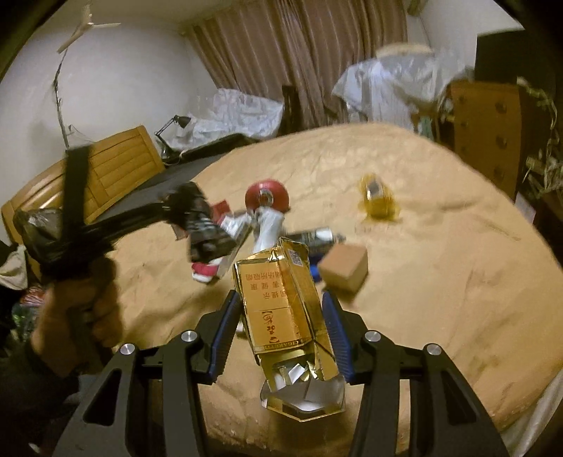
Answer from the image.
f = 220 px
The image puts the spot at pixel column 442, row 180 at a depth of 330 mm.
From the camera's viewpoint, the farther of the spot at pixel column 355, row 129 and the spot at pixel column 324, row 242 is the spot at pixel column 355, row 129.
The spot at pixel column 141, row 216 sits 166 mm from the camera.
